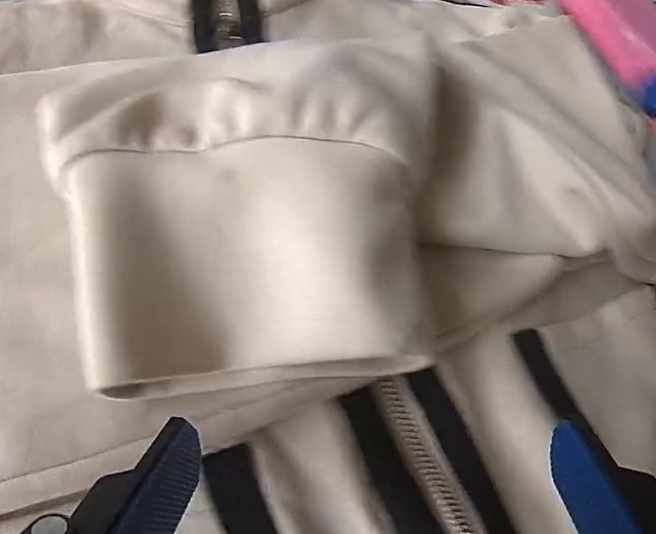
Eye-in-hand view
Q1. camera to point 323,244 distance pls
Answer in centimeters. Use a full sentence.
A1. The distance from the camera to point 323,244 is 15.4 centimeters.

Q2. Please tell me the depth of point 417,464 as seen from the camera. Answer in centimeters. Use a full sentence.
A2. Looking through the camera, point 417,464 is about 16.1 centimeters away.

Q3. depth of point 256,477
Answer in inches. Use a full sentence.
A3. In this image, the depth of point 256,477 is roughly 5.6 inches.

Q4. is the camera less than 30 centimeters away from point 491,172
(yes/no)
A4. Yes

